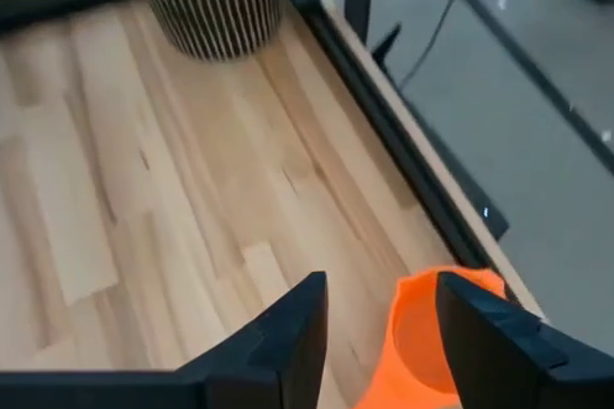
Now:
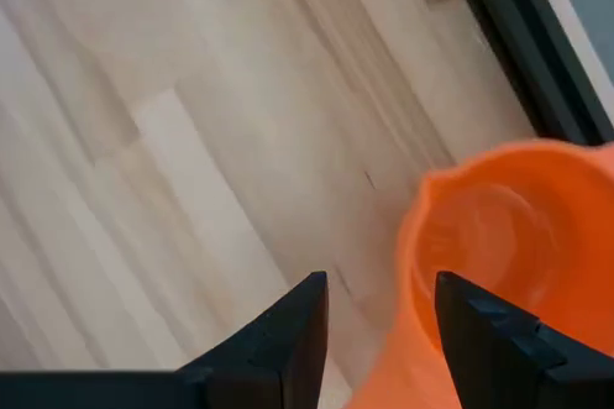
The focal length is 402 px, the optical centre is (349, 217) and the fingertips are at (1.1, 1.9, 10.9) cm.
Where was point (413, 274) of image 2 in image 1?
[394, 337]
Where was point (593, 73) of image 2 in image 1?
[481, 236]
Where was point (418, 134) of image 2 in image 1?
[395, 266]
